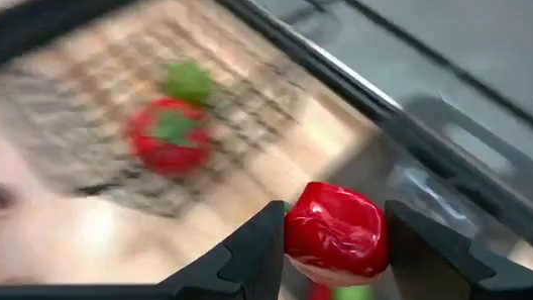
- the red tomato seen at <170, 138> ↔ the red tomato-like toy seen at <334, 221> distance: 218 mm
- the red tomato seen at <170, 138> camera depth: 271 mm
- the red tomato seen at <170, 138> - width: 59 mm
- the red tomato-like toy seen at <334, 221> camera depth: 94 mm
